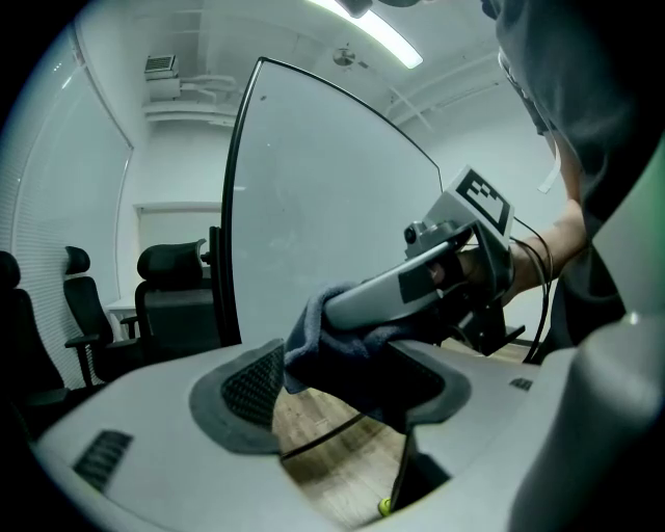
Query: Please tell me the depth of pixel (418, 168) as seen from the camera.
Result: About 67.9 cm from the camera.
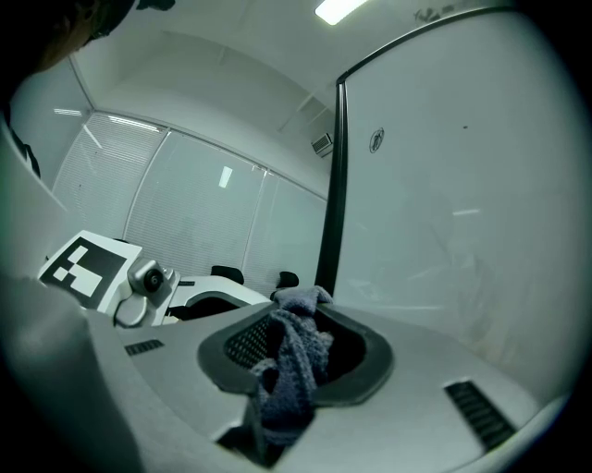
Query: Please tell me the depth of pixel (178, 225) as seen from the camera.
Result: About 100.6 cm from the camera.
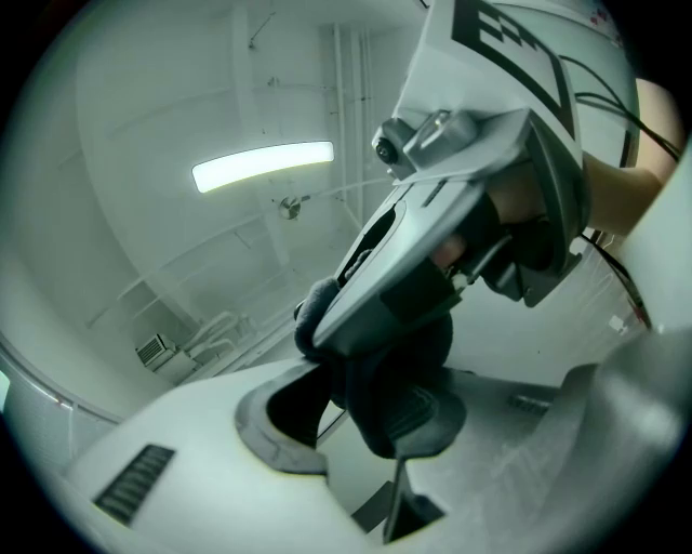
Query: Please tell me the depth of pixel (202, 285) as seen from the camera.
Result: About 153.3 cm from the camera.
